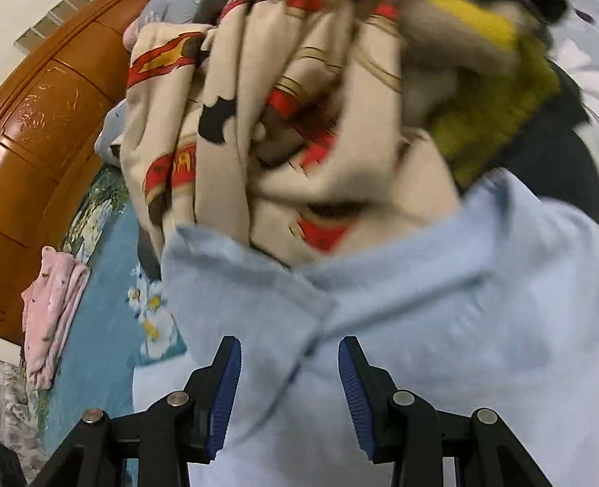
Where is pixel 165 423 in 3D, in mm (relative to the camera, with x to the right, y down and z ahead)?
(-35, 46, 59)

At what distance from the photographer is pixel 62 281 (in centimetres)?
45.7

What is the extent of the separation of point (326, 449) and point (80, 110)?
48.57 inches

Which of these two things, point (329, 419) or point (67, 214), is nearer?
point (329, 419)

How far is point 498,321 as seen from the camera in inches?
5.56

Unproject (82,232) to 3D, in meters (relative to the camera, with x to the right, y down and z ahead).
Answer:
(-0.640, -0.046, 0.681)

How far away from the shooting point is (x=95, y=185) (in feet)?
2.660

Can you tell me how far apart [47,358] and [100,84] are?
1003 millimetres

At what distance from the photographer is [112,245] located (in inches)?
19.89

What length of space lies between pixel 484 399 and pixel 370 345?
0.276 ft

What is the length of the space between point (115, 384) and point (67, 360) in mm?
252

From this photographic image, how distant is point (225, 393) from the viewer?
8.2cm

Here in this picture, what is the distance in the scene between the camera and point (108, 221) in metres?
0.581

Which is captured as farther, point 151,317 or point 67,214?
point 67,214

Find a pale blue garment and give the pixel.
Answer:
(453, 303)

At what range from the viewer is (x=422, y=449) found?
0.051 meters

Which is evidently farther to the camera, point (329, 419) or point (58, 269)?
point (58, 269)

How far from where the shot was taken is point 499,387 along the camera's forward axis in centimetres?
12.8

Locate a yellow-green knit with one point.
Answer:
(497, 100)
